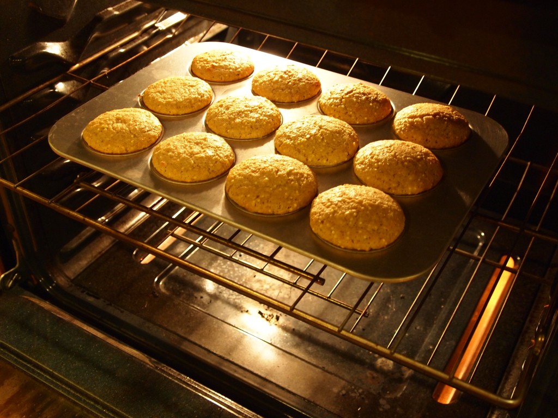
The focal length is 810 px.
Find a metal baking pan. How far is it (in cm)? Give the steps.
Position in the image: (296, 229)
Edge pixels: (62, 119), (470, 206)
Apparent size = sqrt((470 - 62)^2 + (206 - 119)^2) = 417 px
True size ≈ 35.1 cm
Distance from the camera = focal length * true size / apparent size = 810 * 35.1 / 417 = 68.2 cm
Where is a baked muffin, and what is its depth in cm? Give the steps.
Position in the image: (356, 217)
Edge pixels: (310, 211), (404, 223)
Apparent size = sqrt((404 - 310)^2 + (223 - 211)^2) = 95 px
True size ≈ 7.3 cm
Distance from the camera = focal length * true size / apparent size = 810 * 7.3 / 95 = 62.2 cm
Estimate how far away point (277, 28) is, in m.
0.534
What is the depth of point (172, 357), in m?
0.758
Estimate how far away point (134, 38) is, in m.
0.800
